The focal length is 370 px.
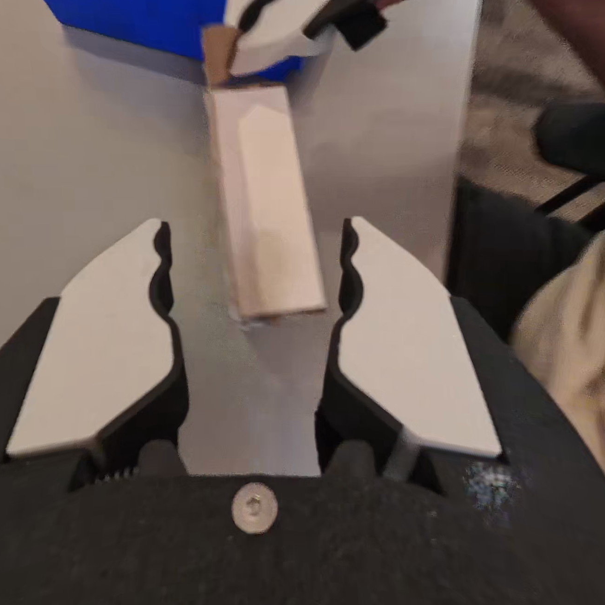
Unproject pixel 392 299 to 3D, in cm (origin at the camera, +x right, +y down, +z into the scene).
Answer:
(2.1, -0.2, 9.3)

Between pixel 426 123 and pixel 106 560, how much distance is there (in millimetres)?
422

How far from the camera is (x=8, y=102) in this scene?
12.76 inches

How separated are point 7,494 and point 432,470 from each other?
6.3 centimetres

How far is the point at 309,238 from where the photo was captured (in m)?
0.234

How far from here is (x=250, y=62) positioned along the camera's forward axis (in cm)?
20.3

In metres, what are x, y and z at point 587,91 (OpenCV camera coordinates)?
(0.924, -0.709, 1.241)

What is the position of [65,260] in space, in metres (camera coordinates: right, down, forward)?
(-0.213, -0.040, 0.309)

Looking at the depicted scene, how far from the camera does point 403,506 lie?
0.182ft

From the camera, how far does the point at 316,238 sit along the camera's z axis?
1.117ft

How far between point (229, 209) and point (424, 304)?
0.522 ft

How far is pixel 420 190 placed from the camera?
0.361 metres

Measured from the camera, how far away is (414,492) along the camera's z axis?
0.187 feet

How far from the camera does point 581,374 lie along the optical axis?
34.9 cm

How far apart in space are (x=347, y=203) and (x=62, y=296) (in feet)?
0.984

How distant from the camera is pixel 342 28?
0.632 ft

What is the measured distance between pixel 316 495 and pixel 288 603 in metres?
0.012

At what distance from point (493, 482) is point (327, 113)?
0.376 m
